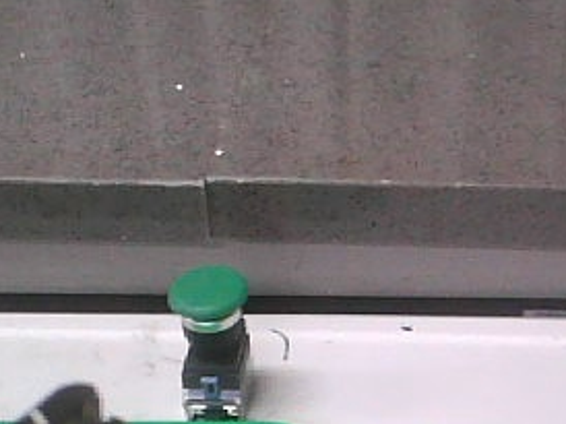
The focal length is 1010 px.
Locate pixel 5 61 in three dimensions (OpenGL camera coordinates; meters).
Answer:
(-0.179, 0.099, -0.691)

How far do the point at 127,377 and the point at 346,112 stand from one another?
0.197 meters

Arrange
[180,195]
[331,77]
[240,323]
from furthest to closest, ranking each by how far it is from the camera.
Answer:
[331,77] > [180,195] > [240,323]

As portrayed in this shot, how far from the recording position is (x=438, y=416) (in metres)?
0.528

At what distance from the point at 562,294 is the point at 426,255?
0.086 meters

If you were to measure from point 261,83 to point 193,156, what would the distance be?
94mm

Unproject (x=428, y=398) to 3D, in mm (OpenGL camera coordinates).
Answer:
(77, -99, -540)

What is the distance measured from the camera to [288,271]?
0.598 m

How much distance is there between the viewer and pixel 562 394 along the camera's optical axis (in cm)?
53.5

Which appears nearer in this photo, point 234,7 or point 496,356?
point 496,356

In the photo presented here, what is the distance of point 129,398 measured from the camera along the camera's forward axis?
55.9cm

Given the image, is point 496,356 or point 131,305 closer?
point 496,356

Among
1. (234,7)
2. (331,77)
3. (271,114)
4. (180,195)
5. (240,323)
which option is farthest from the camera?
(234,7)

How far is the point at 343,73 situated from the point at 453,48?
0.084 m

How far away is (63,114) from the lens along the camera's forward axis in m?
0.625

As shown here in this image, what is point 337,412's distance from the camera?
53.6 centimetres

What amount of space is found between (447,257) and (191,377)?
0.524ft

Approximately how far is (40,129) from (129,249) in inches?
3.46

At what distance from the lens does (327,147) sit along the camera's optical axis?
1.900 ft

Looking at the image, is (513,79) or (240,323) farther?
(513,79)

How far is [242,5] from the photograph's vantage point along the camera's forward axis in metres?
0.758

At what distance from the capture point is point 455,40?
0.699 m

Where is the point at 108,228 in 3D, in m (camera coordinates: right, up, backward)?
(-0.095, -0.009, -0.577)
